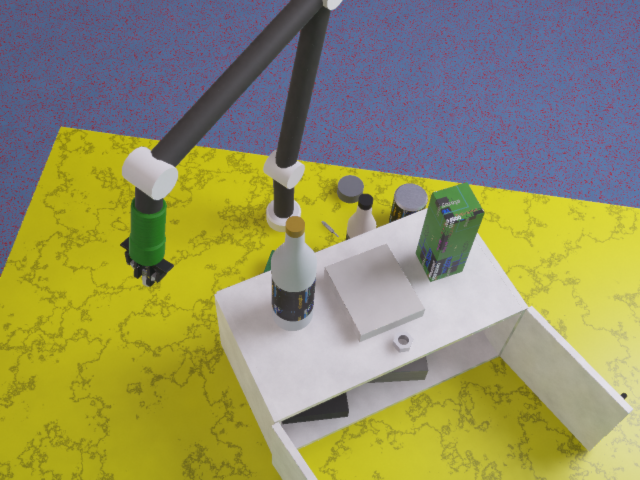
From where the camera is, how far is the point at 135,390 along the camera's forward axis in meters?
1.663

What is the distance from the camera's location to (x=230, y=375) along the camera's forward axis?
66.48 inches

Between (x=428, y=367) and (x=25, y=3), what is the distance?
2.528 m

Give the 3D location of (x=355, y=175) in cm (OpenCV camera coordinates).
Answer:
(8.4, -15.3, 196.8)

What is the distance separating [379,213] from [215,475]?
697 millimetres

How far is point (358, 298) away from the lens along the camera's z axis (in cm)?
151.2

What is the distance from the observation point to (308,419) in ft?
5.323

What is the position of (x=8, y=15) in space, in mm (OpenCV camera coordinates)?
(-1260, -908, 3349)

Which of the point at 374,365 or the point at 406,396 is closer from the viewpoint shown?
the point at 374,365

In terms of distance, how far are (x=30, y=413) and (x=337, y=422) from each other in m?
0.604

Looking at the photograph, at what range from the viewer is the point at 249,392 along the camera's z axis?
158.2cm

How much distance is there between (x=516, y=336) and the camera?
5.358ft

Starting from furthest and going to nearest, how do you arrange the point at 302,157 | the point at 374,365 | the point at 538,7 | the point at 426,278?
the point at 538,7 → the point at 302,157 → the point at 426,278 → the point at 374,365

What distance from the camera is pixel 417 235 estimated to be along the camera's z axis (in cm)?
162.6

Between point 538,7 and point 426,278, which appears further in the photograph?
point 538,7

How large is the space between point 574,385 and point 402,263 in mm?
393

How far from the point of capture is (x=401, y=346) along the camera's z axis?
148.0 centimetres
